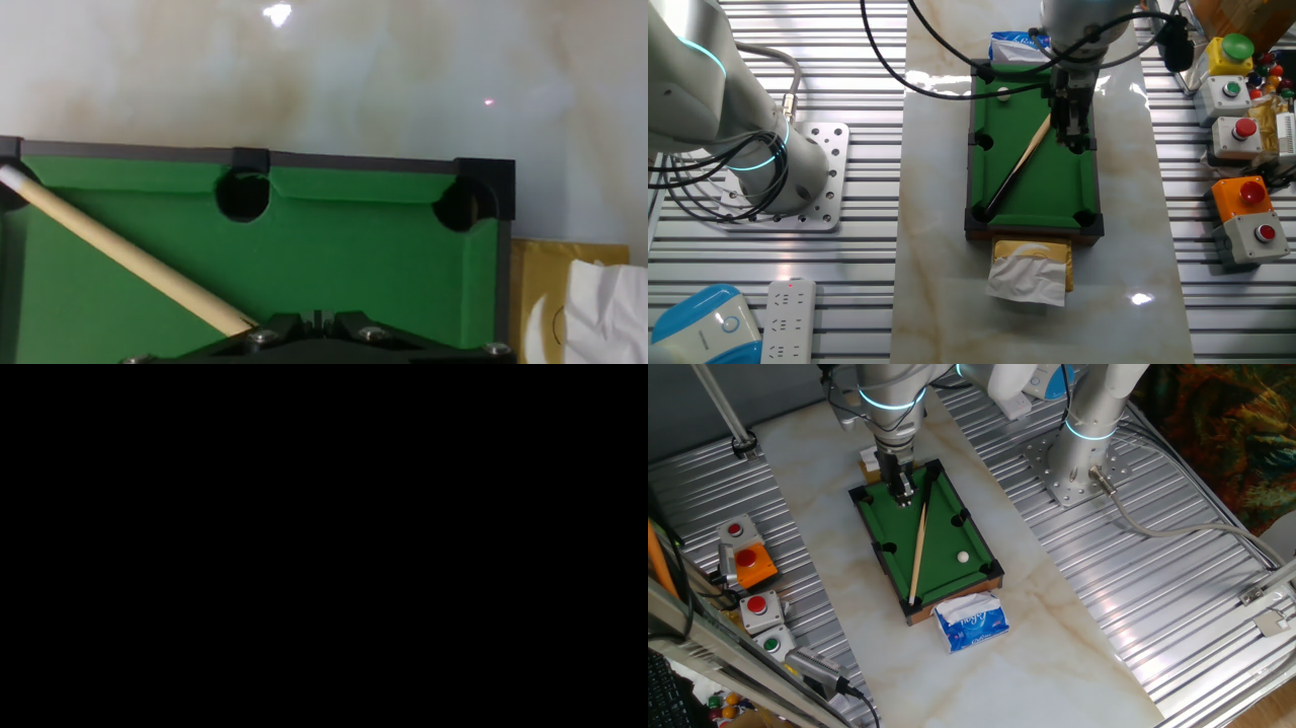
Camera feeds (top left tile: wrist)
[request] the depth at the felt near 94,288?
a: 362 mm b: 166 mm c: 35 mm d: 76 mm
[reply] a
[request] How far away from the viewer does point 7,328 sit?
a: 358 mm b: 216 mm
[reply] a
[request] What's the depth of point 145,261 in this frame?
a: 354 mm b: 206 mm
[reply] a
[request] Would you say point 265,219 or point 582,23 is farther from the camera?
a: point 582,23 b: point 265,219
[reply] a
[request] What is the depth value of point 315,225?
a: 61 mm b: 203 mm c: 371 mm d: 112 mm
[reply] c
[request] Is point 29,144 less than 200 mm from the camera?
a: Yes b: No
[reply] b
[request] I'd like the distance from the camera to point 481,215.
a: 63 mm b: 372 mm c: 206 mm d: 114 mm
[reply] b
